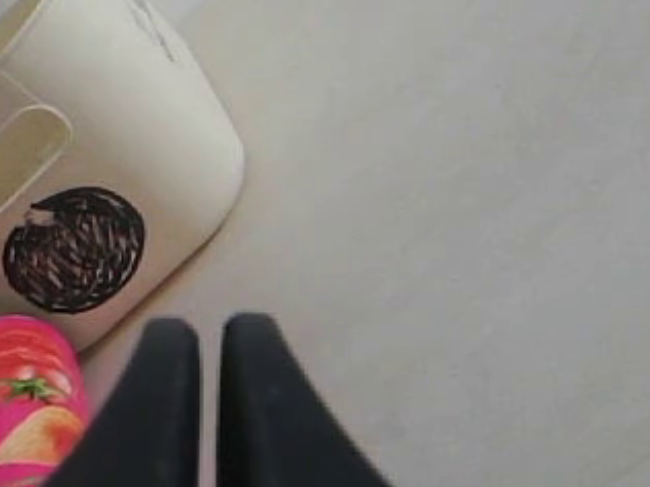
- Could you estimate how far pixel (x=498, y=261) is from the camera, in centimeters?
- 37.4cm
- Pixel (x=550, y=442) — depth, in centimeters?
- 32.1cm
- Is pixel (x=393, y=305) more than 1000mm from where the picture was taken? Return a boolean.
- False
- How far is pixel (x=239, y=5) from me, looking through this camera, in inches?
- 25.2in
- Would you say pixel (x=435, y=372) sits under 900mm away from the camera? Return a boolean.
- True
